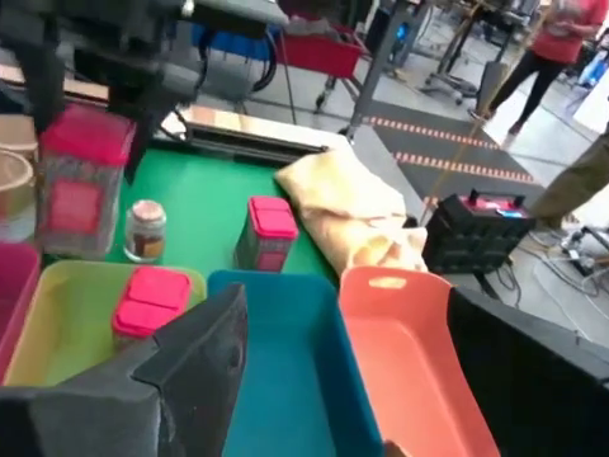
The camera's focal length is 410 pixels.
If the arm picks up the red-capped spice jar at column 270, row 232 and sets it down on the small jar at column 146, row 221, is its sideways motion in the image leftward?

Yes.

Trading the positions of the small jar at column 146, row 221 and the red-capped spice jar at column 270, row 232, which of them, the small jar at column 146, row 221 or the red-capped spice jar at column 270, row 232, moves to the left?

The red-capped spice jar.

